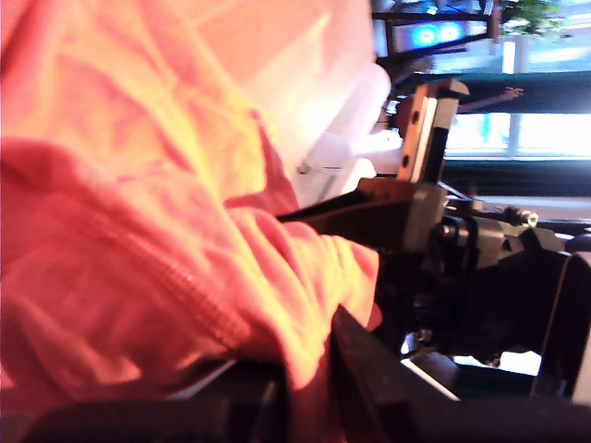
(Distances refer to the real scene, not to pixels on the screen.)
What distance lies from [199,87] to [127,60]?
4.3 centimetres

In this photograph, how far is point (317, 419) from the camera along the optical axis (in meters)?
0.096

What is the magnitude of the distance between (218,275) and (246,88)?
218 millimetres

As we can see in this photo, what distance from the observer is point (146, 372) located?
9.5cm

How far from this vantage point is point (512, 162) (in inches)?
133.67

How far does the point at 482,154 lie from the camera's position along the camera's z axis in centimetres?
348.8

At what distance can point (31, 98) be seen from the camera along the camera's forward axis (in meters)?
0.153

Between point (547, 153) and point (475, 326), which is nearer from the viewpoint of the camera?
point (475, 326)

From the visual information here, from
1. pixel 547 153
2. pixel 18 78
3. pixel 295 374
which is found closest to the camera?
pixel 295 374

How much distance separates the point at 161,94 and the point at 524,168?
3.660 metres

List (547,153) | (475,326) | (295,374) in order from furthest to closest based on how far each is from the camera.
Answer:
1. (547,153)
2. (475,326)
3. (295,374)

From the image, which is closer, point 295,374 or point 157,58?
point 295,374

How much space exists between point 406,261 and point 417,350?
4.8 cm

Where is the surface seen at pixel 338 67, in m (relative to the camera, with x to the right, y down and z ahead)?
(0.032, -0.160, 0.413)

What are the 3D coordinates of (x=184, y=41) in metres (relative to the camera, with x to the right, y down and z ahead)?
(-0.061, -0.095, 0.212)

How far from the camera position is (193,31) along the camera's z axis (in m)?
0.218

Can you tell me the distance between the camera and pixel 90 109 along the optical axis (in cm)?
17.3

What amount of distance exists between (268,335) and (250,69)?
236mm

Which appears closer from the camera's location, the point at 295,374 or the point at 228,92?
the point at 295,374

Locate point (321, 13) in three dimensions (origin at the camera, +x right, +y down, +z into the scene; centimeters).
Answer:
(1.4, -19.3, 37.3)

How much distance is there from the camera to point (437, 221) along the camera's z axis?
0.182 meters

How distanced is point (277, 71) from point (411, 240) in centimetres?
19.3

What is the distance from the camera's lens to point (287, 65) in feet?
1.066
